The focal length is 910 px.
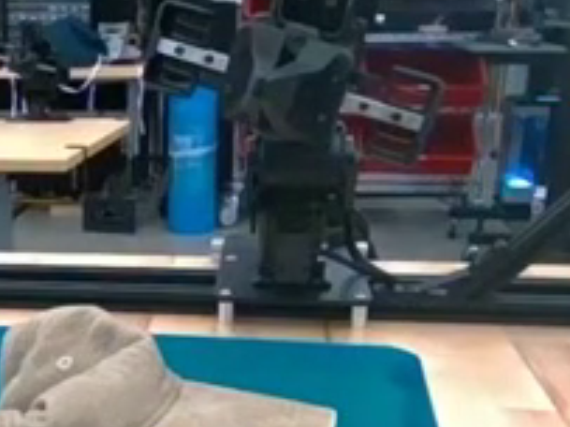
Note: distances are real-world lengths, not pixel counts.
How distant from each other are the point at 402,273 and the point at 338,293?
0.101 meters

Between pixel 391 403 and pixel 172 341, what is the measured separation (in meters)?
0.122

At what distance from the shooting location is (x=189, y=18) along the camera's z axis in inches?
23.87

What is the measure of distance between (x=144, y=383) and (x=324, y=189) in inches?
14.61

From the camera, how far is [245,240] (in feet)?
2.802

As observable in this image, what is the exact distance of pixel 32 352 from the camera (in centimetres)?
47.4

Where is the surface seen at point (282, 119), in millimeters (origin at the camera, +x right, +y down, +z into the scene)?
(-5, -54, 556)

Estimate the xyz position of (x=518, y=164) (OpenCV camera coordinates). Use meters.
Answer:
(1.142, -0.230, 4.978)

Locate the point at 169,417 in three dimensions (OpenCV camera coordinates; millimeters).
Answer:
(-52, 91, 400)

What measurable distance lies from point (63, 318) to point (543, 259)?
52.2 cm

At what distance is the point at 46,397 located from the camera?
38.6cm

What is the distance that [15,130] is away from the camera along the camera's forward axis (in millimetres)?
2394

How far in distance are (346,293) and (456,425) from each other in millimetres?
203

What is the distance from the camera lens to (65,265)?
86.0 centimetres

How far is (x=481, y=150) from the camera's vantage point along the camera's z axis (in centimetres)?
499.2

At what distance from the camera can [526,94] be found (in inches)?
195.56

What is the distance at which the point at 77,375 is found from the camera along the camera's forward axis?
1.333ft
